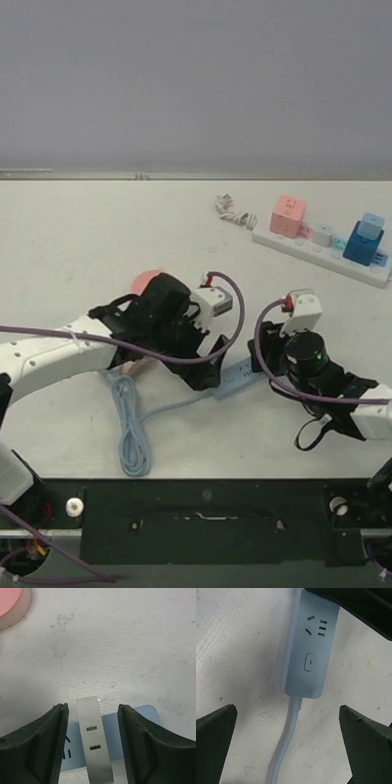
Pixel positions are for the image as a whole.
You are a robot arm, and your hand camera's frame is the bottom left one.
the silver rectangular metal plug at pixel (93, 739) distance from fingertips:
3.5 centimetres
